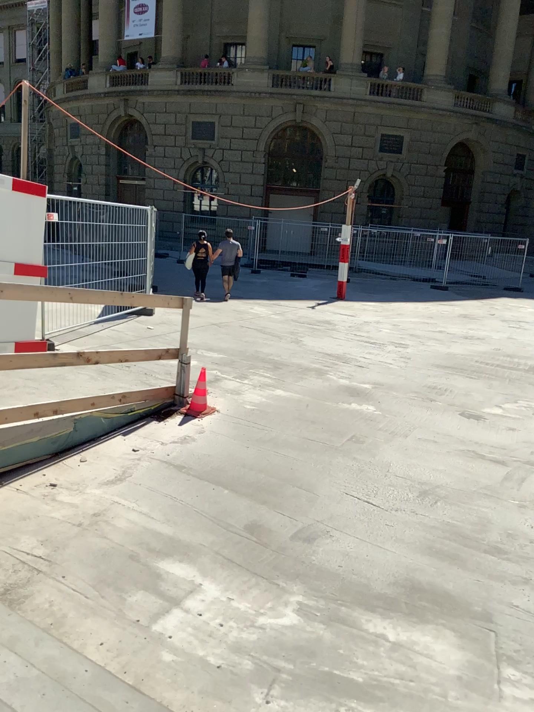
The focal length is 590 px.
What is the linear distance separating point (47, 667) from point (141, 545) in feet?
4.13

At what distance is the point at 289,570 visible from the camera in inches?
142

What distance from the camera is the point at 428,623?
3223 mm

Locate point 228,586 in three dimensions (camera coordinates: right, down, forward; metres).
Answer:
(-0.23, 1.35, 3.43)

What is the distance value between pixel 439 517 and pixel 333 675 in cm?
181

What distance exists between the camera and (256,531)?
3996mm

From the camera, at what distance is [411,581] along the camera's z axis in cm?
357

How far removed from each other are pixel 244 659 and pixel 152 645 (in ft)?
1.52

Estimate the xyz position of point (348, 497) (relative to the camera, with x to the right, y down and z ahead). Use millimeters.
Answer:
(610, 1105, 4543)

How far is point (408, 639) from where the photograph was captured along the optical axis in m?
3.09

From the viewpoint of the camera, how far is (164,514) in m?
4.12

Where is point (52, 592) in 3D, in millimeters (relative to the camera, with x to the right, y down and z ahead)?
(-1188, 1316, 3266)

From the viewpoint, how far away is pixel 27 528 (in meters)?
3.89

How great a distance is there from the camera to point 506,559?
12.6 feet

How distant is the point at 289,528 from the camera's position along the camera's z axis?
406 centimetres
